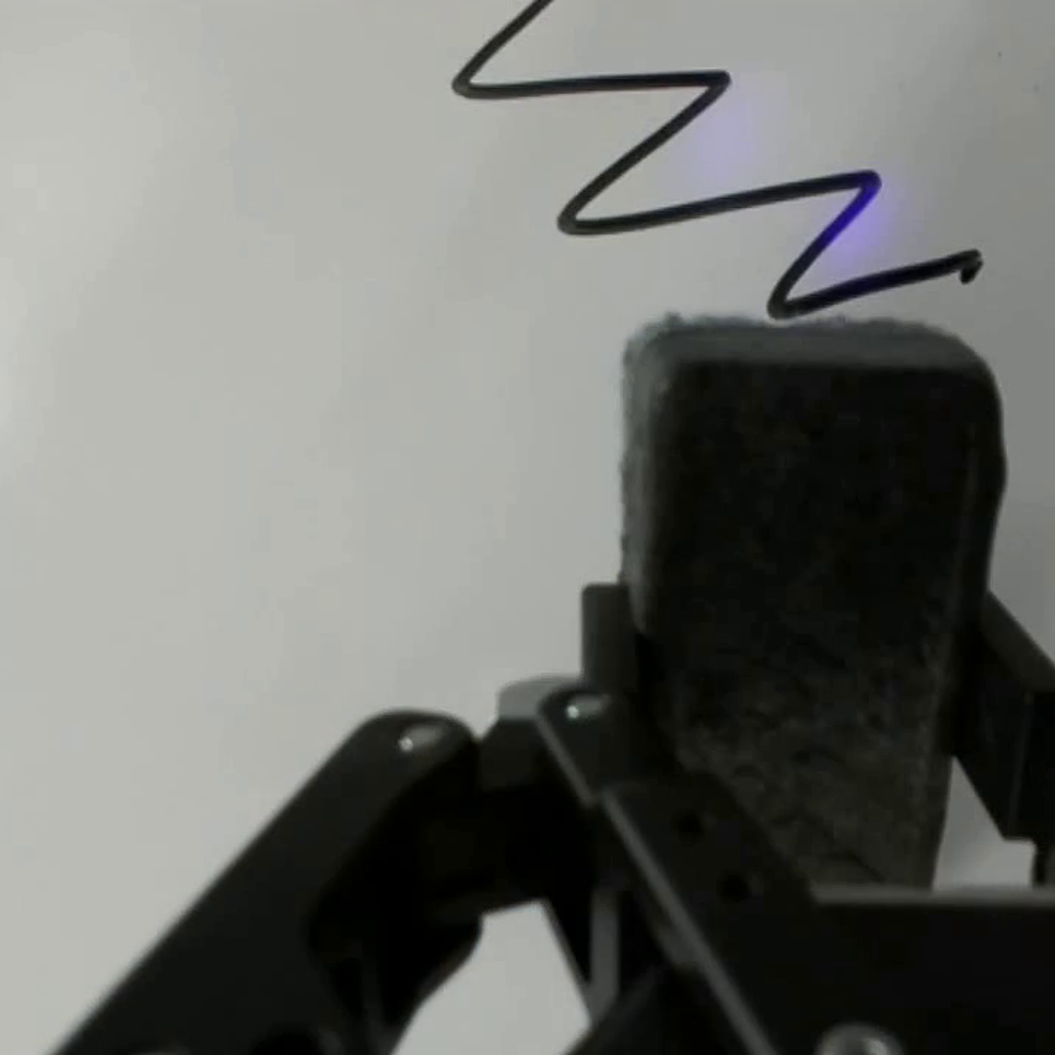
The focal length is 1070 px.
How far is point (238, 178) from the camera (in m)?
0.242
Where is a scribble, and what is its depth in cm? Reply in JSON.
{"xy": [723, 201], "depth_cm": 23.6}
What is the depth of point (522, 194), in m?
0.238
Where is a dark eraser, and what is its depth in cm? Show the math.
Position in the image: (818, 482)
Edges: (629, 599), (978, 605)
Size in pixels = sqrt((978 - 629)^2 + (605 - 599)^2) = 349 px
Real size: about 4.8 cm
Distance = focal length * real size / size in pixels = 1070 * 4.8 / 349 = 14.7 cm
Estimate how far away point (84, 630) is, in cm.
23.8
